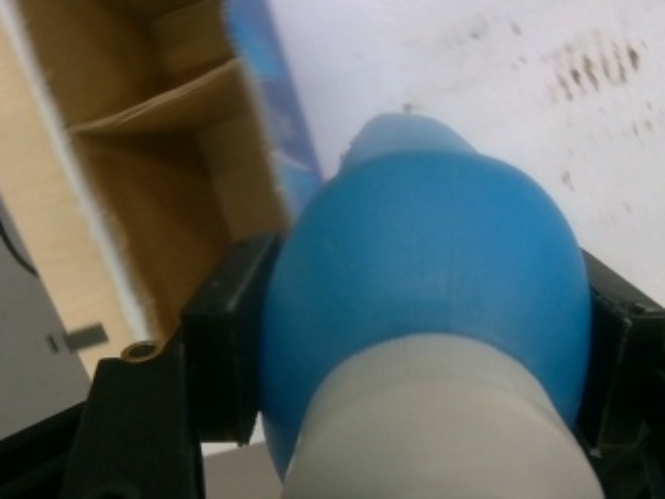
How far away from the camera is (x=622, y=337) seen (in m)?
0.071

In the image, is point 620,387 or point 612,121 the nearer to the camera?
point 620,387

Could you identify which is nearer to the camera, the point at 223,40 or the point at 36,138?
the point at 223,40

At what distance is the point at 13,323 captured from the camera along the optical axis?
1208 mm

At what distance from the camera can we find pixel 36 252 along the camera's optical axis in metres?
0.453

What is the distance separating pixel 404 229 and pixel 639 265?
15.55 inches

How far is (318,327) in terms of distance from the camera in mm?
74

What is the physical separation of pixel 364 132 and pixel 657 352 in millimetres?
317

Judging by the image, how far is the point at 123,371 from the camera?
2.68 inches

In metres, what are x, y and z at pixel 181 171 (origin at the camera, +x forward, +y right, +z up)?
(0.344, -0.113, 0.059)

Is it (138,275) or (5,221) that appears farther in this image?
(5,221)

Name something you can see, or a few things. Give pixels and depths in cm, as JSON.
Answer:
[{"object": "blue bottle", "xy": [424, 258], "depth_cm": 7.1}]

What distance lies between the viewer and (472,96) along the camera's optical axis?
361mm

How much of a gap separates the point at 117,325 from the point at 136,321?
0.093ft

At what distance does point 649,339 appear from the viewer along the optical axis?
0.231 feet

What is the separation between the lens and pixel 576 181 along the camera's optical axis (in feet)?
1.201

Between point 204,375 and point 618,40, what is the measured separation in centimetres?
40.5

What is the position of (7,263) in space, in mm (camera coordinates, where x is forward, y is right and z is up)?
(1171, -817, -34)
